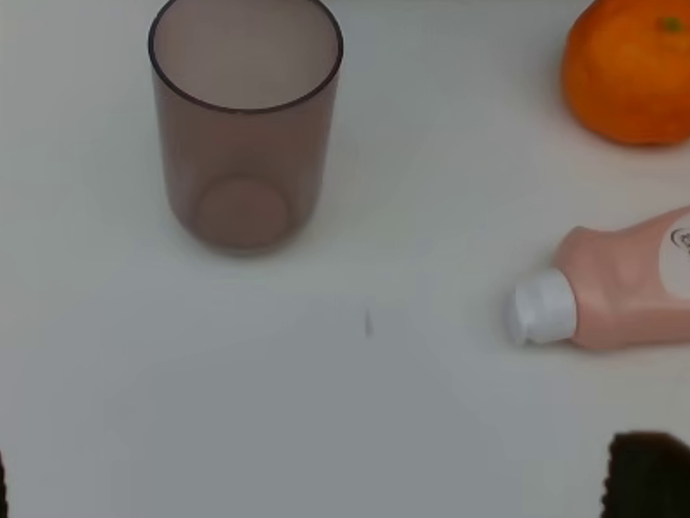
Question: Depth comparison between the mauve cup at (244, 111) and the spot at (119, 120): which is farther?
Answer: spot at (119, 120)

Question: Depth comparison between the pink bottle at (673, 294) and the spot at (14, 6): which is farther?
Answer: spot at (14, 6)

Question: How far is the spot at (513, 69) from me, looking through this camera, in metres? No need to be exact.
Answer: 0.51

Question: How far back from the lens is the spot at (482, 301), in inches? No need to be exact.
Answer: 17

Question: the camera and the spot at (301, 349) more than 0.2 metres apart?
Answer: Yes.

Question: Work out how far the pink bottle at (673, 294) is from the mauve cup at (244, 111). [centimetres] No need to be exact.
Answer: 18

